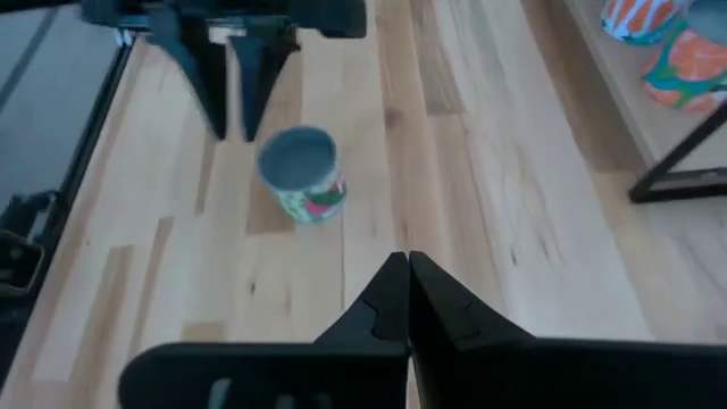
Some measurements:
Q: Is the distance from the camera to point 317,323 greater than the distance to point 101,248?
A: No
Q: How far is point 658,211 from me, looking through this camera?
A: Around 301 millimeters
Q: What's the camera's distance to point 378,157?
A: Around 356 millimeters
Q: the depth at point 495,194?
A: Around 324 millimeters
